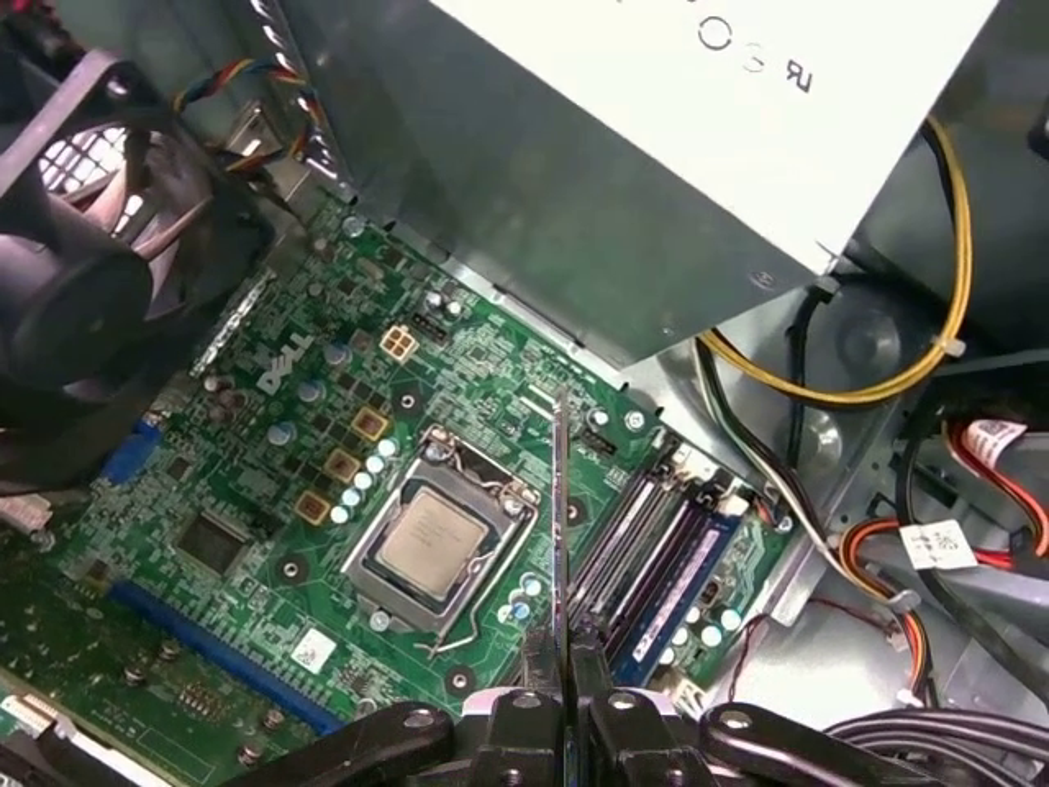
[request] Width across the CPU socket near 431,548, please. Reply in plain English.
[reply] A gripper closing on the CPU socket near 431,548 needs an opening of about 4.7 centimetres.
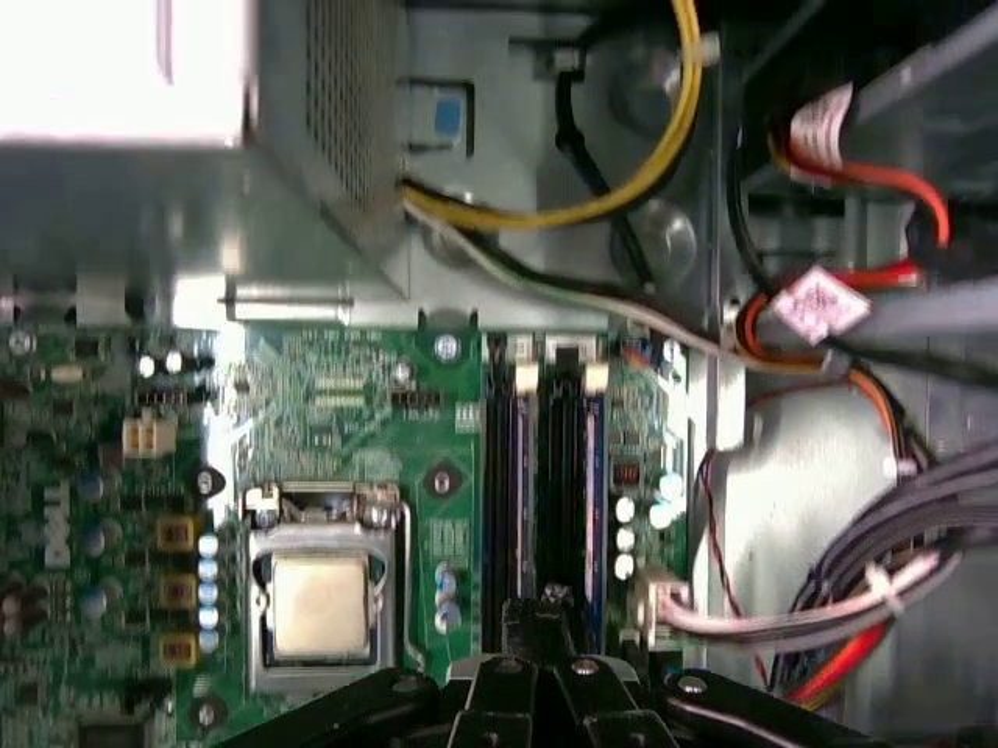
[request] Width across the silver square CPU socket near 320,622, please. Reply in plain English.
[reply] A gripper closing on the silver square CPU socket near 320,622 needs an opening of about 3.0 centimetres.
